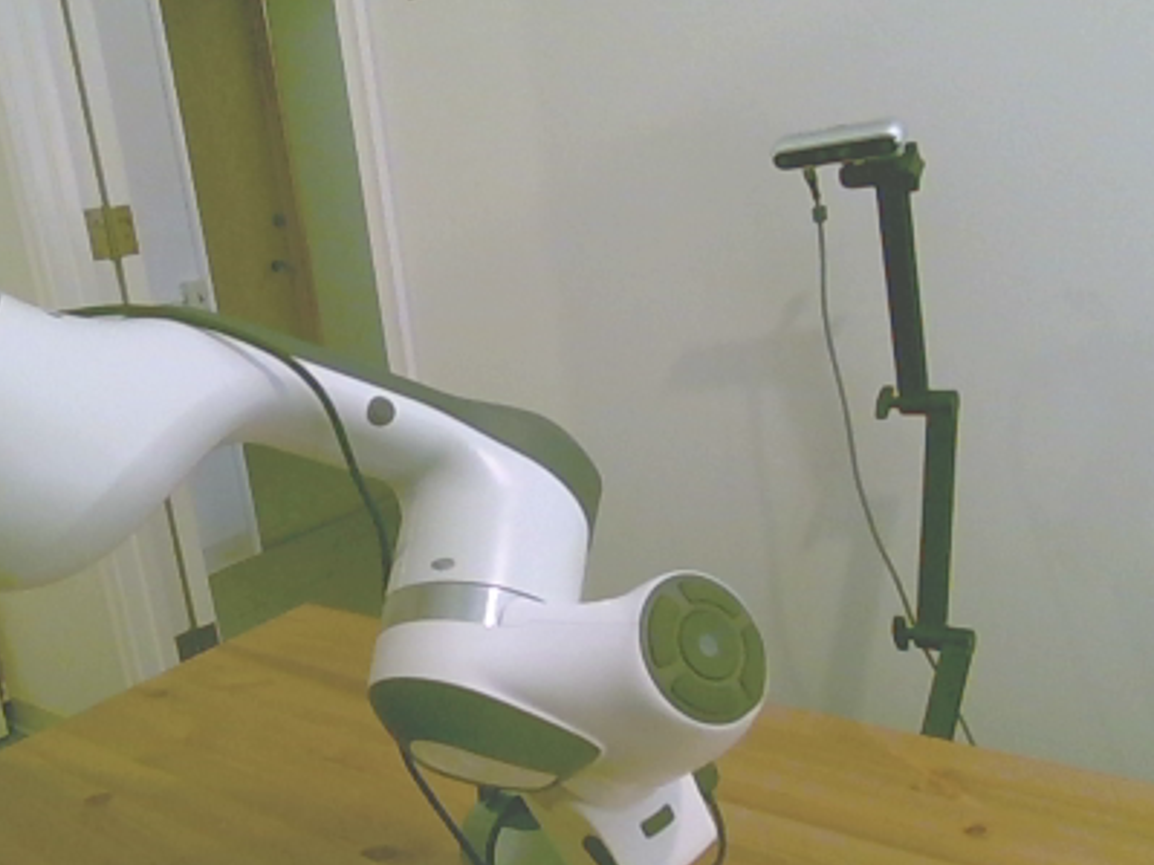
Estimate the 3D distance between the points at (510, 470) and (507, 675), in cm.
10.3
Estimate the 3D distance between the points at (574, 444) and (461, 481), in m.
0.06
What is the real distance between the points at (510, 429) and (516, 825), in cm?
32.1
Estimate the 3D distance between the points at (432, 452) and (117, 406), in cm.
16.9
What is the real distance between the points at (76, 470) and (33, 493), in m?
0.02
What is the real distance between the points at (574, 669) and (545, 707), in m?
0.02
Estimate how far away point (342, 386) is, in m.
0.51
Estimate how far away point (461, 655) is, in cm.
49.8
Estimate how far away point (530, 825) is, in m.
0.73
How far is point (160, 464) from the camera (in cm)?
43.1
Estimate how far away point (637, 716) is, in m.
0.49
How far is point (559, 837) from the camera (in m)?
0.68
